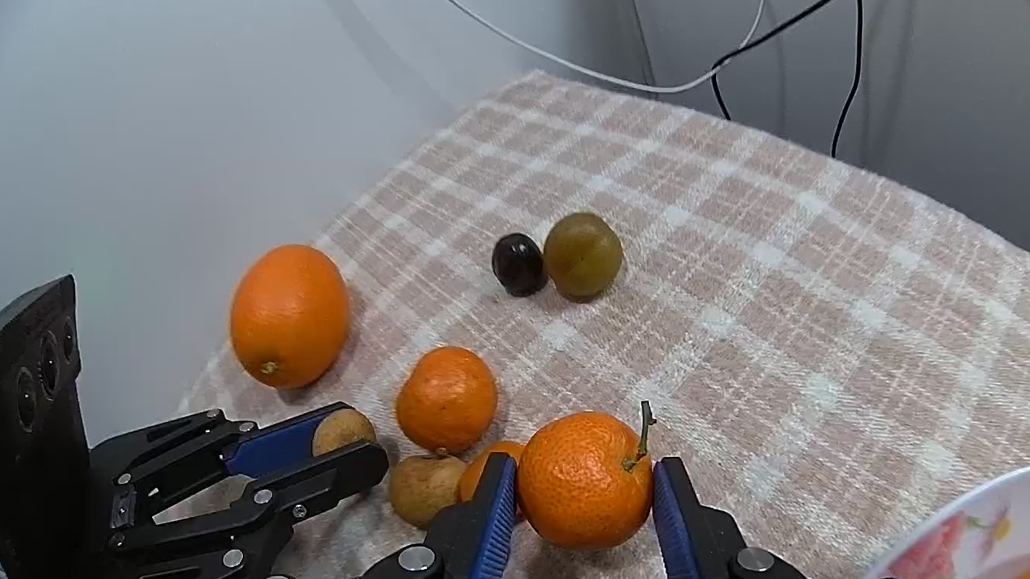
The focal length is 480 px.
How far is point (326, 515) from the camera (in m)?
0.174
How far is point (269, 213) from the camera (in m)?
0.271
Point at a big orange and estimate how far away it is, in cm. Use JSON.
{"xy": [586, 472], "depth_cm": 11.0}
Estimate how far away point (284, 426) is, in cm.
16.2
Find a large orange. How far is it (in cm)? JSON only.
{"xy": [290, 304], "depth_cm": 18.8}
